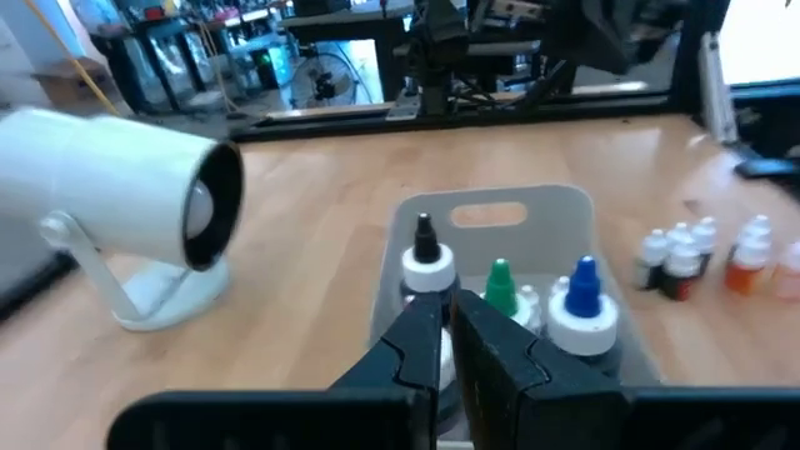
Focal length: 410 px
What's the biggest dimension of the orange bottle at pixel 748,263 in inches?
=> 1.7
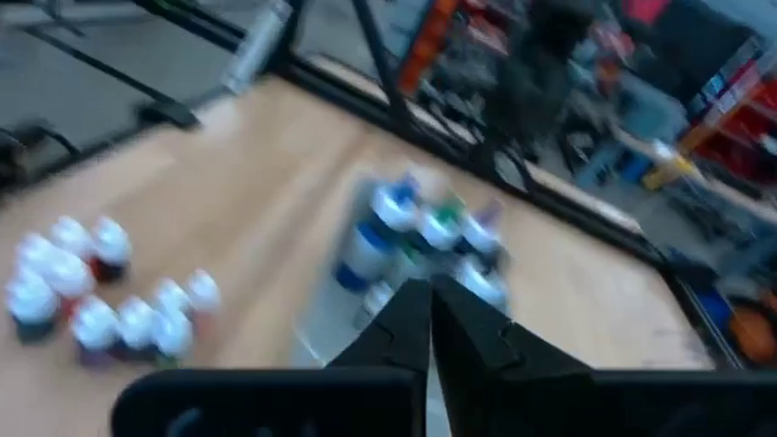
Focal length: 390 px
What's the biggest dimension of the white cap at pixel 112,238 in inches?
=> 1.1
